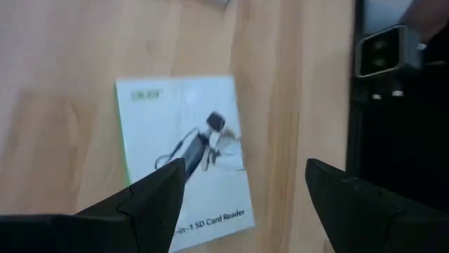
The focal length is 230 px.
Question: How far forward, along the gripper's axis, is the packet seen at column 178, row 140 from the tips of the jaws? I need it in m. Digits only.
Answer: 0.049

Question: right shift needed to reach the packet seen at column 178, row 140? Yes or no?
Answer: No

